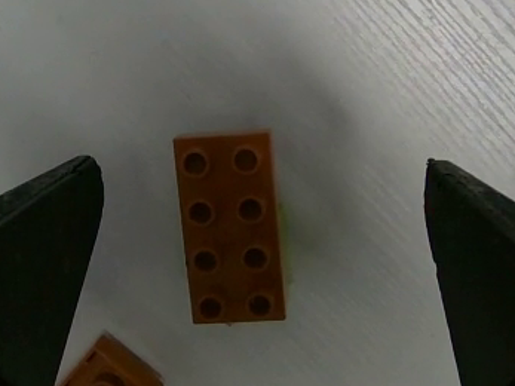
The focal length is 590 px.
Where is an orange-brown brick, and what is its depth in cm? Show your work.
Location: (224, 171)
Opposite edges: (221, 136), (239, 321)
Span in pixels = √((239 − 221)² + (321 − 136)²) = 186 px
Actual span ≈ 6.2 cm
Distance from the camera = focal length × actual span ÷ span in pixels = 590 × 6.2 ÷ 186 = 19.7 cm
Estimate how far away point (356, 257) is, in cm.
21.6
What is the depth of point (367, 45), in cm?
20.6
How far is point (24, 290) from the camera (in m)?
0.107
